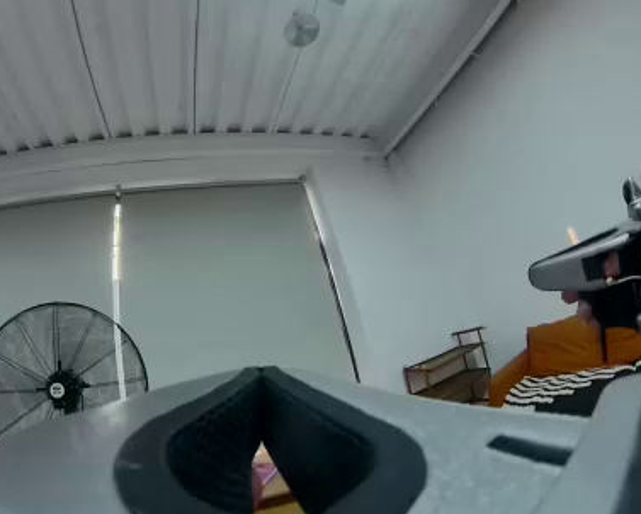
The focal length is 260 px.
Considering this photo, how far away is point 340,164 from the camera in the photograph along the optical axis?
259.1 centimetres

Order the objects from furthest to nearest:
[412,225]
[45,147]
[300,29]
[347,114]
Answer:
1. [412,225]
2. [347,114]
3. [45,147]
4. [300,29]

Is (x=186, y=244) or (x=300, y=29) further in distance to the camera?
(x=186, y=244)

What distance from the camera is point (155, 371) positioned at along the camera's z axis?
4.636ft

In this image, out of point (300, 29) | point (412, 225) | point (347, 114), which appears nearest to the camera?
point (300, 29)

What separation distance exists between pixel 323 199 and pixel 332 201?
0.283 feet

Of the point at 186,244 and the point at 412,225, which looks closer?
the point at 186,244

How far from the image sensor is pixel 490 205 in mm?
2041

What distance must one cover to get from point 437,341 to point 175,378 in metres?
2.174

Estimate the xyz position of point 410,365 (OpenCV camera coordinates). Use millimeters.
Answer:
(763, 878, 2068)

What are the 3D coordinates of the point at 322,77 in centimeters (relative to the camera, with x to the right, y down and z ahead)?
(7.8, -145.7, 185.1)

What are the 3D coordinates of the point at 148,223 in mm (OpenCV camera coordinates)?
(-1365, -265, 1733)

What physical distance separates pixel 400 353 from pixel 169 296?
1.860m

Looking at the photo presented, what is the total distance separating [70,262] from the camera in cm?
134.2

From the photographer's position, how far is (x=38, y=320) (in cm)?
68.3

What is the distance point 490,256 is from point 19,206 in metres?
4.097

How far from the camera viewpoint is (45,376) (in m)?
0.625

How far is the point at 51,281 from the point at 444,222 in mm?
3426

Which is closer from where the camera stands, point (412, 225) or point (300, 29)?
point (300, 29)

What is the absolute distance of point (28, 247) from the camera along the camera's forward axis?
3.890 feet

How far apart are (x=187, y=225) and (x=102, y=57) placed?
1.400m

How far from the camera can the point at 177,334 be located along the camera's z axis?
1.568 meters

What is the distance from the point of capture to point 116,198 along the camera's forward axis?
5.472ft
